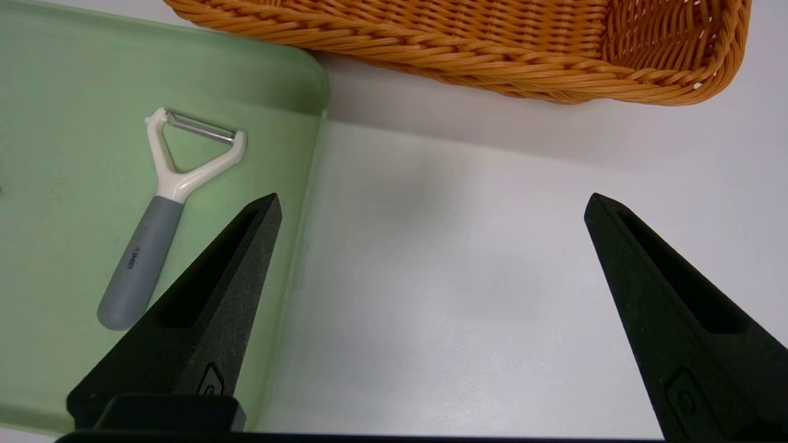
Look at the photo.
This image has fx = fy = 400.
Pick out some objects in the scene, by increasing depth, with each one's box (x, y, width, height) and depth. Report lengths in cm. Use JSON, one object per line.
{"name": "brown wicker basket", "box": [164, 0, 587, 105], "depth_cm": 21.7}
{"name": "gray handled vegetable peeler", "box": [97, 108, 149, 222], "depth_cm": 23.8}
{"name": "green tray", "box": [0, 0, 328, 433], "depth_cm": 27.5}

